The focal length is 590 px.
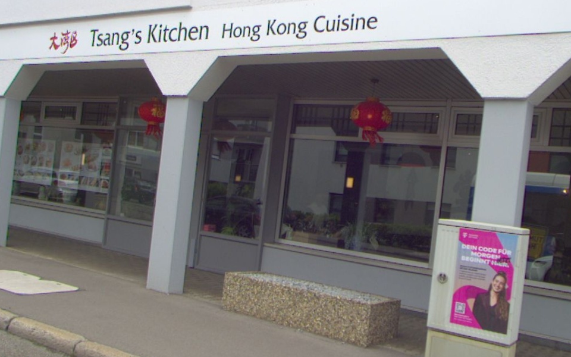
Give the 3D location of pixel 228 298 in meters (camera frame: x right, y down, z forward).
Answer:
(-0.68, 1.40, 7.09)

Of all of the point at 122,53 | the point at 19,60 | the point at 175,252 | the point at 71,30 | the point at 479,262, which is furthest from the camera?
the point at 19,60

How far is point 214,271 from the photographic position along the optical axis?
406 inches

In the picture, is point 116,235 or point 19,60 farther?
point 116,235

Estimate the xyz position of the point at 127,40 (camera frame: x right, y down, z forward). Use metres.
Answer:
(-2.20, -1.86, 8.48)

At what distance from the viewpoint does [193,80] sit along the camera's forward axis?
25.4ft

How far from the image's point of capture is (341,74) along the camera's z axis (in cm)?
780

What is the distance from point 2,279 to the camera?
7459mm

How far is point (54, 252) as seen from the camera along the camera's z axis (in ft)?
34.9

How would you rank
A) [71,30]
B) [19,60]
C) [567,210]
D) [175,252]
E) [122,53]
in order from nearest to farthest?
[175,252]
[122,53]
[71,30]
[19,60]
[567,210]

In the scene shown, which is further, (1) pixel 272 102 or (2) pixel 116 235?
(2) pixel 116 235

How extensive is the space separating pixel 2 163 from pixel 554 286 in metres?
8.97

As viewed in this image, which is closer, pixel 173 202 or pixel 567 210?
pixel 173 202

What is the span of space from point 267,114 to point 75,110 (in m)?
6.20

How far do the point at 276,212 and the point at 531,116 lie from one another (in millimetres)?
5313

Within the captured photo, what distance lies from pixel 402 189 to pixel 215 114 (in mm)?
5160

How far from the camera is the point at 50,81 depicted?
11696 mm

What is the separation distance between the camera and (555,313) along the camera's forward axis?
7.14 meters

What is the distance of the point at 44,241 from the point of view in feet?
40.2

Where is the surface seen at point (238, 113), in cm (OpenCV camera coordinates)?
(-94, -126, 1215)

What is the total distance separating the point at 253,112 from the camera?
11.8 m

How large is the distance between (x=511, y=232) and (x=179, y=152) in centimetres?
447

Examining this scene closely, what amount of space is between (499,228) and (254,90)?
19.2ft
